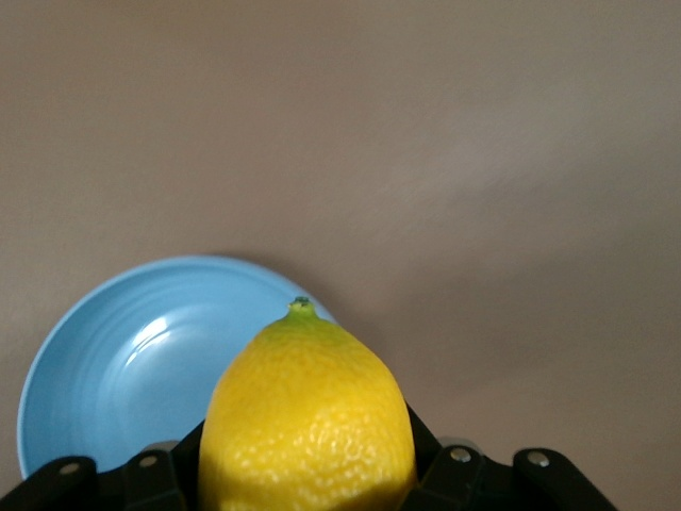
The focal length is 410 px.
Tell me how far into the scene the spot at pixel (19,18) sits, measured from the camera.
24.3cm
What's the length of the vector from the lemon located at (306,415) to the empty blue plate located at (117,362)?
19.4cm
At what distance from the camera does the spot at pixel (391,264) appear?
26.1cm
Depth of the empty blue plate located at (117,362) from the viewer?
24.2cm
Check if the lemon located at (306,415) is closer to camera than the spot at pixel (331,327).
yes
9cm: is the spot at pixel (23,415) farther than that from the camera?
yes
